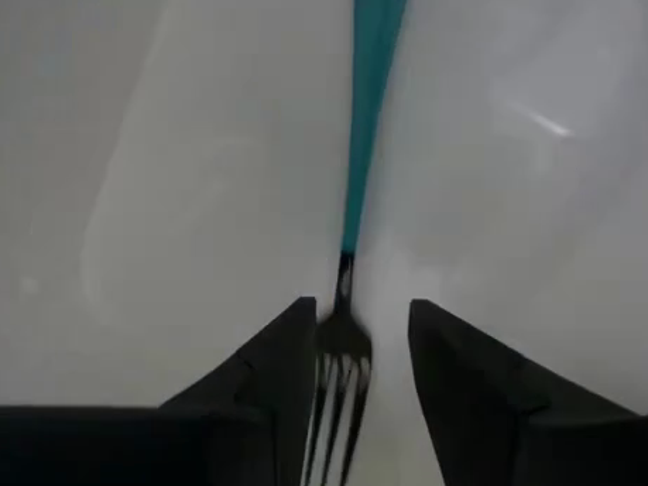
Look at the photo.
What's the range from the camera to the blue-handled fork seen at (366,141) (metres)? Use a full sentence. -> The distance from the camera to the blue-handled fork seen at (366,141) is 0.120 metres.
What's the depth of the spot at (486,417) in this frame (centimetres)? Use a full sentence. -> The distance between the lens and the spot at (486,417) is 6.7 centimetres.
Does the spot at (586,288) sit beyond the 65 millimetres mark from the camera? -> Yes
